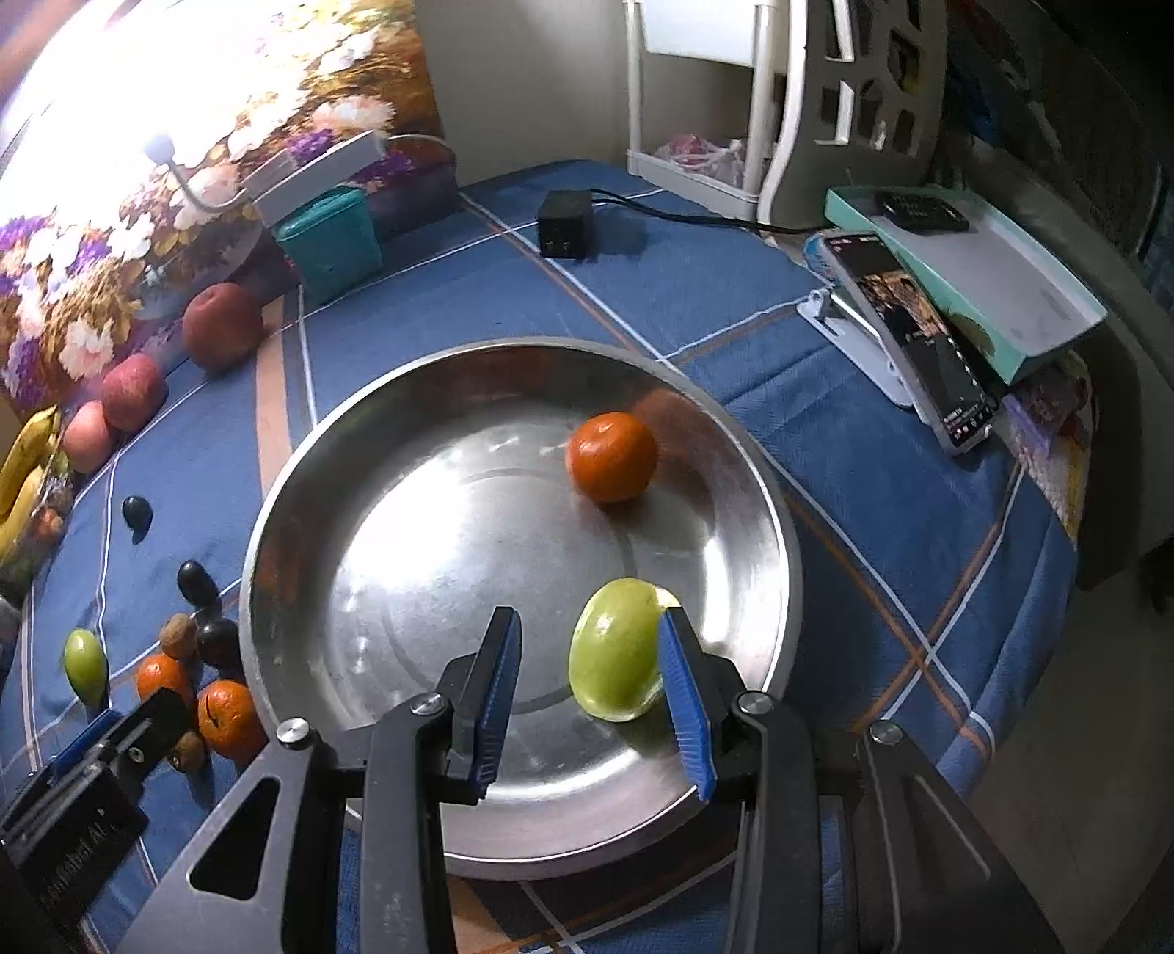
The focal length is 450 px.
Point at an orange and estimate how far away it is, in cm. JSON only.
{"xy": [613, 452], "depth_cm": 18.1}
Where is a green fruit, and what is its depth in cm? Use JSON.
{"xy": [613, 671], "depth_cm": 13.5}
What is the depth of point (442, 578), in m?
0.189
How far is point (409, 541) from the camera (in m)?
0.199
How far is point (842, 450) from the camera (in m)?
0.214
